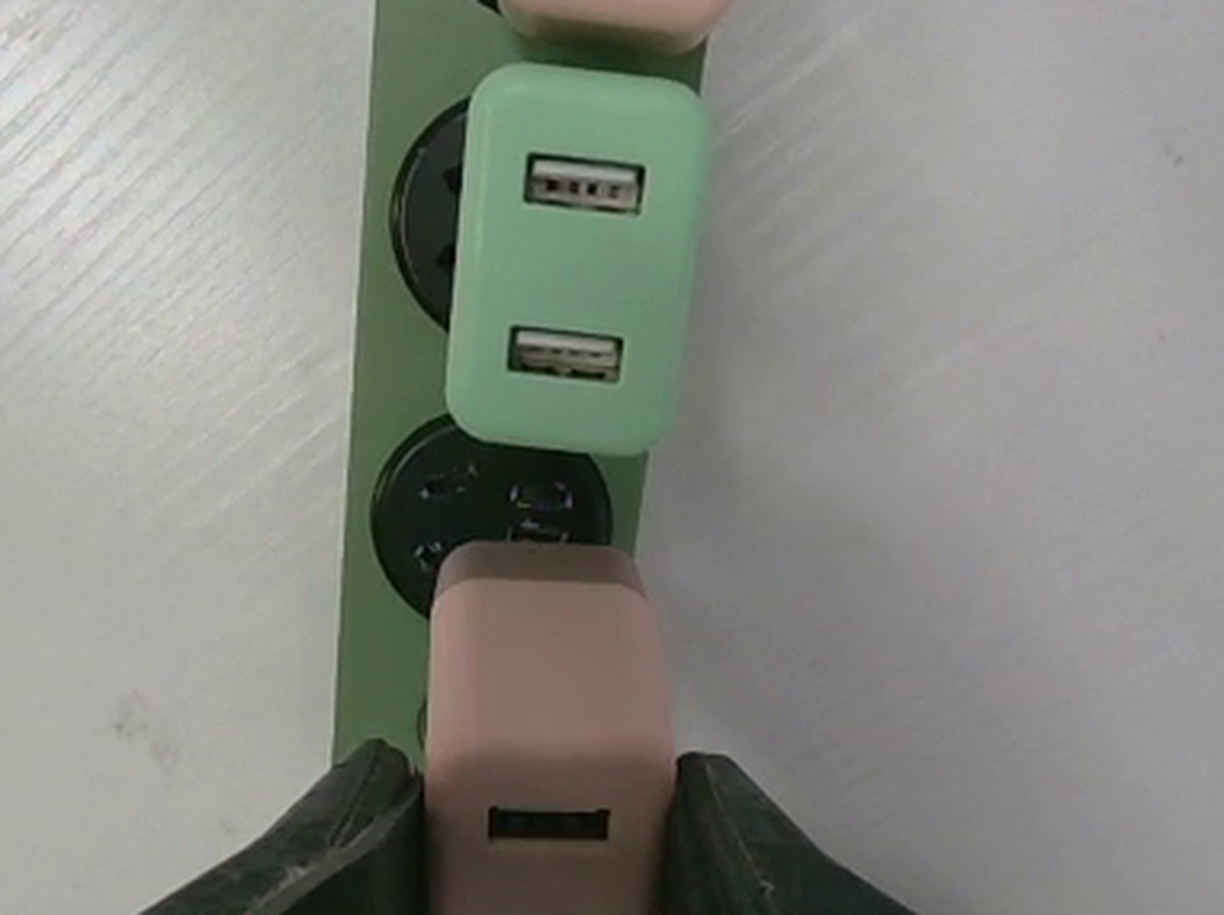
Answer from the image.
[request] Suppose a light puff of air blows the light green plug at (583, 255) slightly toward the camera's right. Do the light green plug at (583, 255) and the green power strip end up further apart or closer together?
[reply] further apart
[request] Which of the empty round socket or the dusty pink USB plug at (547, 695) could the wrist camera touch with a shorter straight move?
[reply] the dusty pink USB plug
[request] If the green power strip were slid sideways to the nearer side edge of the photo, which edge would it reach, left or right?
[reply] left
